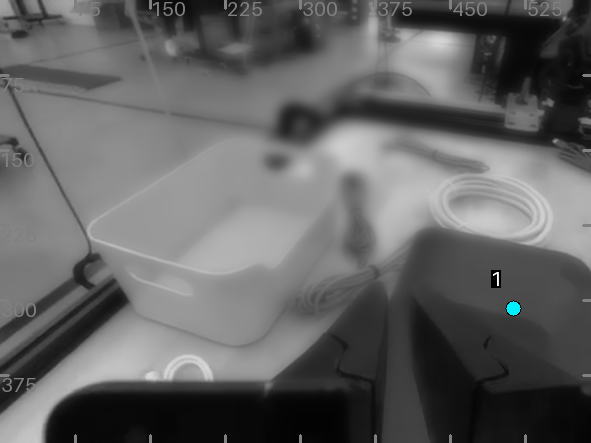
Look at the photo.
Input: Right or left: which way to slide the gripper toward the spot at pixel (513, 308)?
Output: Pretty sure it's right.
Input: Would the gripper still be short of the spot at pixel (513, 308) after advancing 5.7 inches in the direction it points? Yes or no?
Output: Yes.
